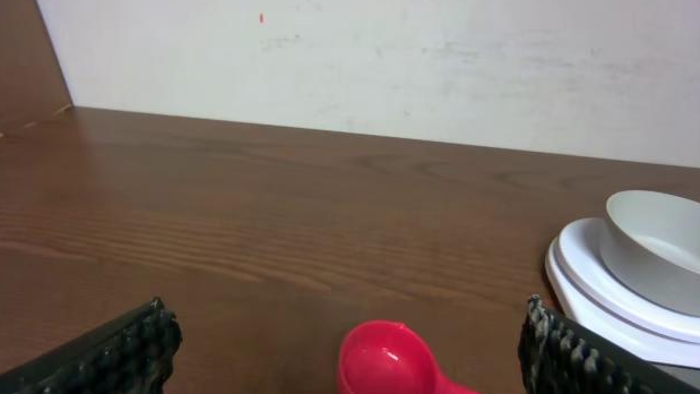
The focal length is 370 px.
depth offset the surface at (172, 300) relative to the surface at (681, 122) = -26.3 cm.
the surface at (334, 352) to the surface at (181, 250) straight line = 18.3 cm.
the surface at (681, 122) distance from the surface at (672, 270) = 46.6 cm.
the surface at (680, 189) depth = 52.3 cm.
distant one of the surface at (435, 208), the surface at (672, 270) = The surface at (435, 208).
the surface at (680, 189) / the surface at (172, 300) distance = 66.9 cm.
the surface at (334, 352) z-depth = 27.3 cm.
